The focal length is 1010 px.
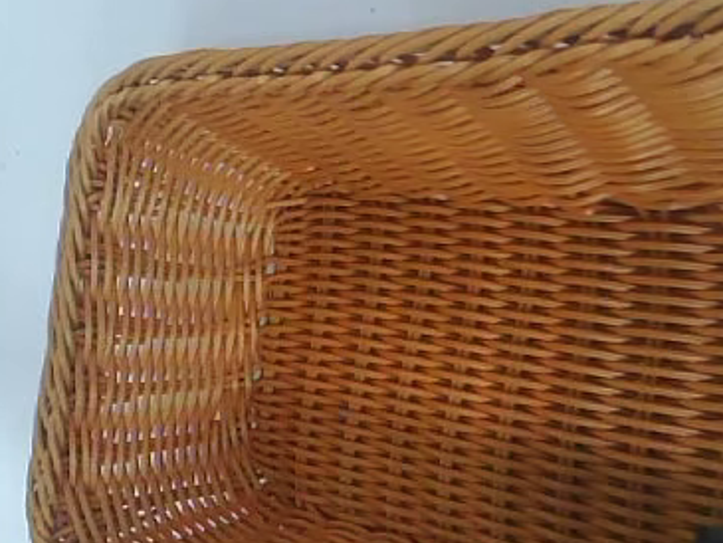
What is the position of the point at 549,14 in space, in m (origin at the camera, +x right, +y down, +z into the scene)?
(0.045, -0.061, 0.251)

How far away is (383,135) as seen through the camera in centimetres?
31.7

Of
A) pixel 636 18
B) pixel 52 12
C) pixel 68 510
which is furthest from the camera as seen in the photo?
pixel 52 12

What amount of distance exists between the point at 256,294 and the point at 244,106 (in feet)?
0.31

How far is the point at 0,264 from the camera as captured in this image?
52.0cm

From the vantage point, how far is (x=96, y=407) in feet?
1.14

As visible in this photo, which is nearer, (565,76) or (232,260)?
(565,76)

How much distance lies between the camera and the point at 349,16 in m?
0.39

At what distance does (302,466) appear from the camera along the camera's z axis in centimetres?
37.4

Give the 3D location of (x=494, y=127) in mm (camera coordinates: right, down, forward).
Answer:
(38, -40, 291)

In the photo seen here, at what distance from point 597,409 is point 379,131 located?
0.352ft

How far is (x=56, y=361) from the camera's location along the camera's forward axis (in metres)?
0.34

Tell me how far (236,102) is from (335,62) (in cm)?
4.3

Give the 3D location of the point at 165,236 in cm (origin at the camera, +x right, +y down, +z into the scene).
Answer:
(-7.0, -1.2, 36.5)

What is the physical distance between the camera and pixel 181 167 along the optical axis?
362 mm

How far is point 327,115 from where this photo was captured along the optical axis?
1.027 feet

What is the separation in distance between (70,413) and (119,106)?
10.5cm

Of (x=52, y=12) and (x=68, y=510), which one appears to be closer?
(x=68, y=510)

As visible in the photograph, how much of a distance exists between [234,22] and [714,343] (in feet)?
0.79

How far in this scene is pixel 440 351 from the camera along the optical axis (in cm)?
34.3

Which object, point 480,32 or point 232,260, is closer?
point 480,32

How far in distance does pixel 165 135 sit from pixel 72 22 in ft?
0.61

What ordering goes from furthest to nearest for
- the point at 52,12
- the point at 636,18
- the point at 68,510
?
the point at 52,12 → the point at 68,510 → the point at 636,18
